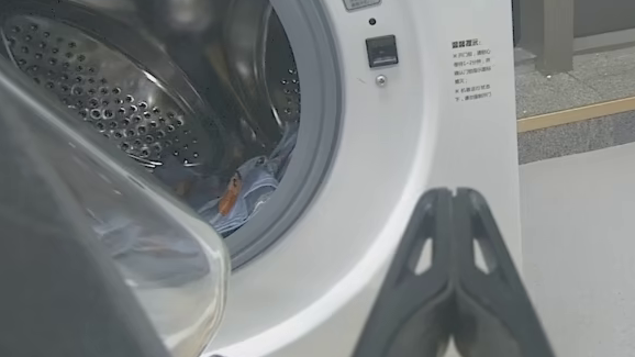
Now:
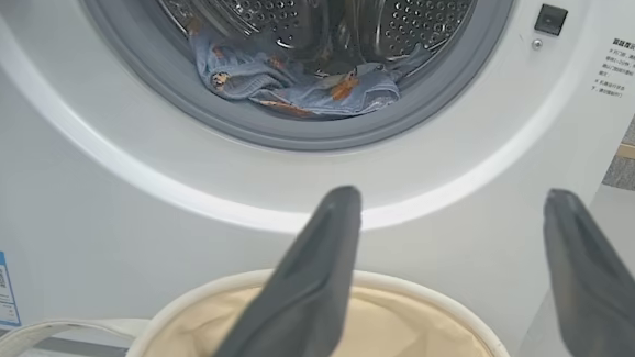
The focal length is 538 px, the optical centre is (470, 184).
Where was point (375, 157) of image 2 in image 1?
[287, 253]
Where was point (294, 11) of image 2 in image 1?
[187, 129]
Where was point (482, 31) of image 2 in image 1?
[319, 92]
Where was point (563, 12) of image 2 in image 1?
[390, 38]
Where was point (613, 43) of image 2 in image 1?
[453, 47]
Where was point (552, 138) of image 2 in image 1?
[444, 165]
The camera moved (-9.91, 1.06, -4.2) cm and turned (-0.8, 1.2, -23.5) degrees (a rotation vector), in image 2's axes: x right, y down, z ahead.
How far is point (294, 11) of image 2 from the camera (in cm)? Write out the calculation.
In image 1: (187, 129)
Lens distortion: small
Corrected for the turn = (187, 129) rotated by (0.8, -1.2, 23.5) degrees = (220, 9)
Shift in x = 220 − 294 = -74 px
Pixels from centre = 220 − 470 = -250 px
Depth = (focal length × move right − pixels from centre × move ahead) ÷ shift = (538 × (-9.91) − (-250) × (-4.2)) ÷ (-74) = (-5331.58 − 1050) ÷ (-74) = -6381.58 ÷ (-74) = 86.2 cm
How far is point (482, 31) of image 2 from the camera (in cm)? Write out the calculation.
In image 1: (319, 92)
Lens distortion: small
Corrected for the turn = (319, 92) rotated by (0.8, -1.2, 23.5) degrees = (358, 29)
Shift in x = 358 − 482 = -124 px
Pixels from centre = 358 − 470 = -112 px
Depth = (focal length × move right − pixels from centre × move ahead) ÷ shift = (538 × (-9.91) − (-112) × (-4.2)) ÷ (-124) = (-5331.58 − 470.4) ÷ (-124) = -5801.98 ÷ (-124) = 46.8 cm
